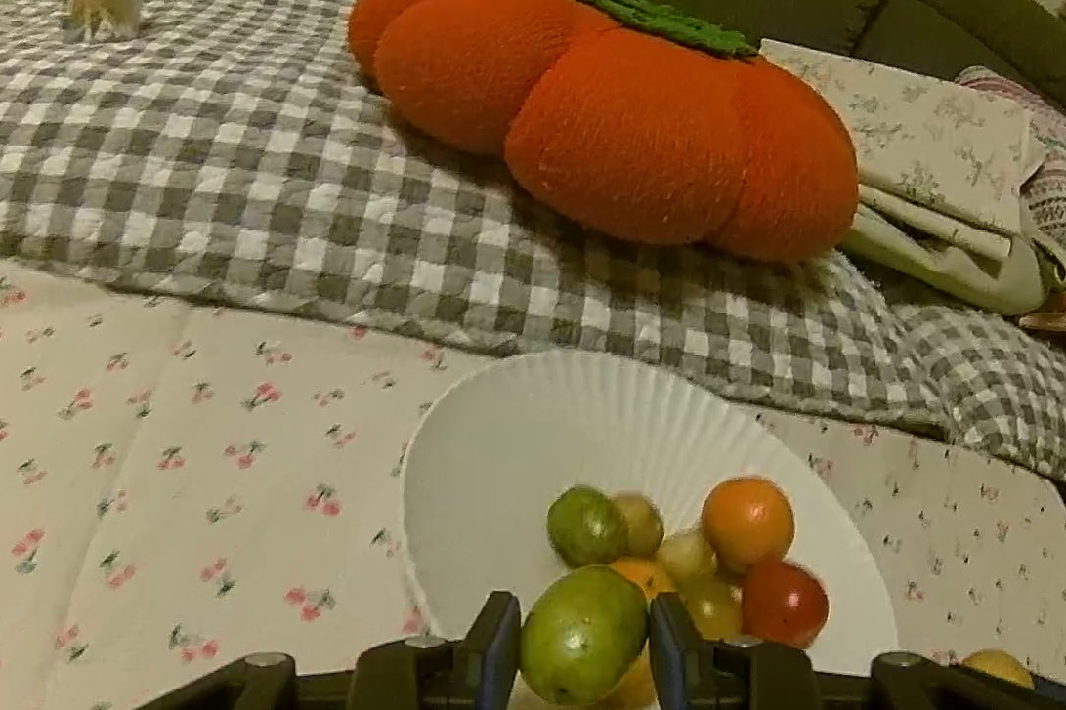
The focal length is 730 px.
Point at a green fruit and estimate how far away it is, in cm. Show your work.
Position in the image: (581, 635)
Edge pixels: (541, 697), (621, 576)
Size in the image = sqrt((621 - 541)^2 + (697 - 576)^2) = 145 px
Physical size ≈ 3.2 cm
Depth = focal length * physical size / size in the image = 730 * 3.2 / 145 = 16.1 cm
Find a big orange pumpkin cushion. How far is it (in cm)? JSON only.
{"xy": [646, 137], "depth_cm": 34.5}
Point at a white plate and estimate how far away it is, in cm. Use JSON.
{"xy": [527, 428], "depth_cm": 29.9}
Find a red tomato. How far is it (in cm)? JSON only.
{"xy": [782, 595], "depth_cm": 26.6}
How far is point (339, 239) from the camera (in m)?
0.339
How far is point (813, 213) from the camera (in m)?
0.403
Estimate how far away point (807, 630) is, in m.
0.265
